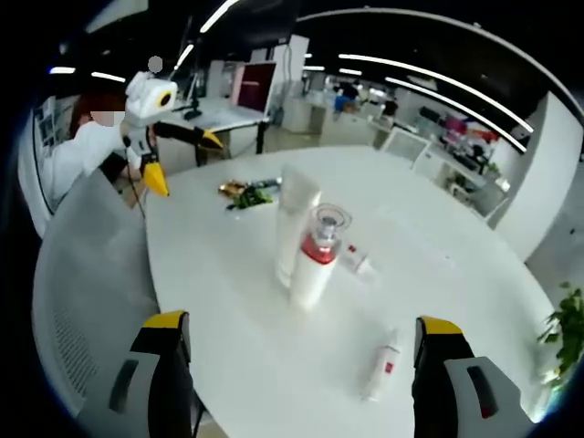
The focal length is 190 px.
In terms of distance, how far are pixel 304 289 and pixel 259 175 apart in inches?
16.80

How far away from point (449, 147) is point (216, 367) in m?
4.472

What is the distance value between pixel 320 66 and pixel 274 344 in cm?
540.3

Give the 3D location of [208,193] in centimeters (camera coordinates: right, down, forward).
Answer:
(-24.9, -9.0, 45.8)

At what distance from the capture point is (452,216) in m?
0.621

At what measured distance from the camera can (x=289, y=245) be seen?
0.248m

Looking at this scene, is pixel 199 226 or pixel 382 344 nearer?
pixel 382 344

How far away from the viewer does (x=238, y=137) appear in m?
1.624

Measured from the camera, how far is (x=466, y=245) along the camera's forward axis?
48.8cm

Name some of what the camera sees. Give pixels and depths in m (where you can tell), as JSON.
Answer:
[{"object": "red label", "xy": [352, 248], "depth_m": 0.351}, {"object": "grey mesh chair", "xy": [82, 293]}, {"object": "small white bottle", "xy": [383, 360], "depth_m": 0.201}, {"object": "tall white tube", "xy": [296, 224], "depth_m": 0.222}]

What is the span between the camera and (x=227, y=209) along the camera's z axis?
423 millimetres

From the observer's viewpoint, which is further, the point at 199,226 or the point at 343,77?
the point at 343,77

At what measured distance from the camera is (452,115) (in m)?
2.670

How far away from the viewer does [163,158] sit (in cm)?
141.5

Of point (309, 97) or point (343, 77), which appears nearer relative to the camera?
point (309, 97)

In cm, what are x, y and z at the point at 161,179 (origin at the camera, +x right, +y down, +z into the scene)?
(-17.3, -5.9, 18.2)

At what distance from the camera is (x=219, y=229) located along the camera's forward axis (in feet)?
1.219

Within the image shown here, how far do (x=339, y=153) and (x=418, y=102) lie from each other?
12.973 feet
